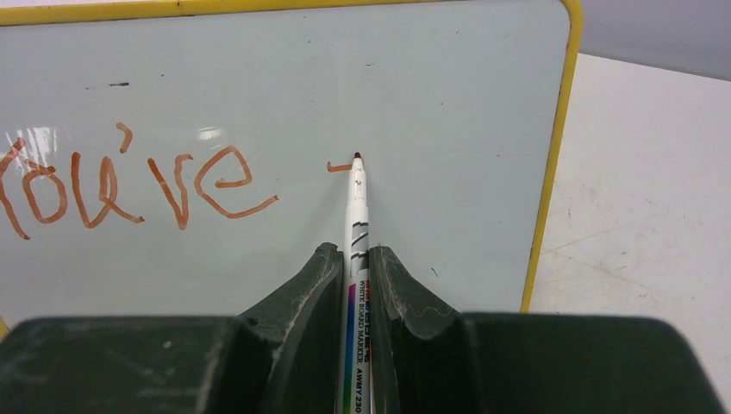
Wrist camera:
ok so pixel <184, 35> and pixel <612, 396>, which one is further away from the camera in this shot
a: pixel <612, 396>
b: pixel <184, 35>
b
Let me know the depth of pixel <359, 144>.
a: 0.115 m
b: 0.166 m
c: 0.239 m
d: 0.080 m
b
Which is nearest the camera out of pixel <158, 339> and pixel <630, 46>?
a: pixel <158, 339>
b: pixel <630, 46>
a
